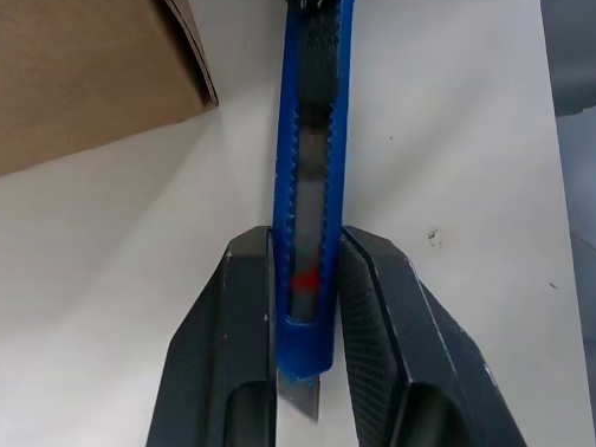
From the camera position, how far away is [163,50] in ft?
0.250

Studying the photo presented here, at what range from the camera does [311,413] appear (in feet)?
0.319

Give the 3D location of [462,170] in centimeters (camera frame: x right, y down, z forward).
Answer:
(3.8, -1.2, 10.9)

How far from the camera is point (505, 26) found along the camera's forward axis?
0.376 ft

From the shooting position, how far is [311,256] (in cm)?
9.6

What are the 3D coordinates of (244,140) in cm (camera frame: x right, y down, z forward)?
(-1.3, -2.0, 11.0)

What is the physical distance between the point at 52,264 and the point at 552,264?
11.7 cm

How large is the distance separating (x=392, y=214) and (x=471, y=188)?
19 mm

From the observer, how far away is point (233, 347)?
63mm

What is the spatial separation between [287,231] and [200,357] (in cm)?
3.9

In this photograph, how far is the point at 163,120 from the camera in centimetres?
10.9

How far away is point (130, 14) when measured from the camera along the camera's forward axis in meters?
0.064

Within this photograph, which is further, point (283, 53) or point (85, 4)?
point (283, 53)

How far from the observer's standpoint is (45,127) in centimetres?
9.3

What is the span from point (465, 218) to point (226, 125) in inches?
2.33

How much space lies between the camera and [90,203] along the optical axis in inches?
4.43

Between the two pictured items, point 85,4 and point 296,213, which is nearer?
point 85,4

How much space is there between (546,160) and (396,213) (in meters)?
0.037

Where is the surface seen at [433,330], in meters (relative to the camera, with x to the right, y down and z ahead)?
(0.019, 0.015, 0.067)

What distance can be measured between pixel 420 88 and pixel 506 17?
2.9 cm

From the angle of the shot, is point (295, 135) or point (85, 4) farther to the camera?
point (295, 135)
